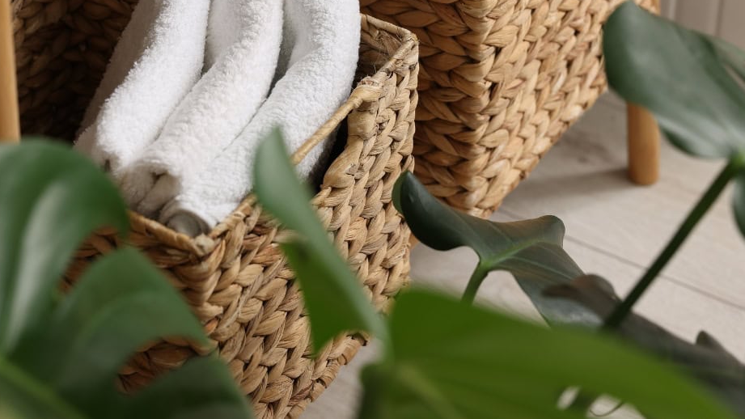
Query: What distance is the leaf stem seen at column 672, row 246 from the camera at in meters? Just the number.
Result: 0.99
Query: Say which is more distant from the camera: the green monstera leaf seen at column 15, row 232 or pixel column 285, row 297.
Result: pixel column 285, row 297
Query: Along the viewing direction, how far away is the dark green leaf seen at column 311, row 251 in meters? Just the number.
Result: 0.86
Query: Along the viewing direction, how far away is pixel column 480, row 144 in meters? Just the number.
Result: 1.60
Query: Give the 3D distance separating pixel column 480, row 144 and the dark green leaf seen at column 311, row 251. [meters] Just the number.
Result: 0.75
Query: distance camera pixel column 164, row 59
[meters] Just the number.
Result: 1.38
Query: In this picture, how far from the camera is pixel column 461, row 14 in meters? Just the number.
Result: 1.50
